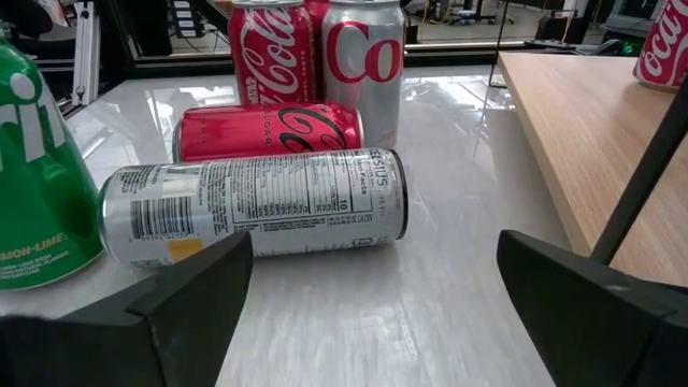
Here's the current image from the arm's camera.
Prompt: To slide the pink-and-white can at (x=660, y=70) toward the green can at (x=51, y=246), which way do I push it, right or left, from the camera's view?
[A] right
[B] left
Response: B

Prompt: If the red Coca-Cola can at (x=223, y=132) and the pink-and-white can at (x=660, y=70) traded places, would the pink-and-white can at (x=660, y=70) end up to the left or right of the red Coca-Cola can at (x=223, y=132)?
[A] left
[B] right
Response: A

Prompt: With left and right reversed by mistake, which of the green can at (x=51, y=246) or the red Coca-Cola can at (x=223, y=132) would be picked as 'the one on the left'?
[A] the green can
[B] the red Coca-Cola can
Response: B

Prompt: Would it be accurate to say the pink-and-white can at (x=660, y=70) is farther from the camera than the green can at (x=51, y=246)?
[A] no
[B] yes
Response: B

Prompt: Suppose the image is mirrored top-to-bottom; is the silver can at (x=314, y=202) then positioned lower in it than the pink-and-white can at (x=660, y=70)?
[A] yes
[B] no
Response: B

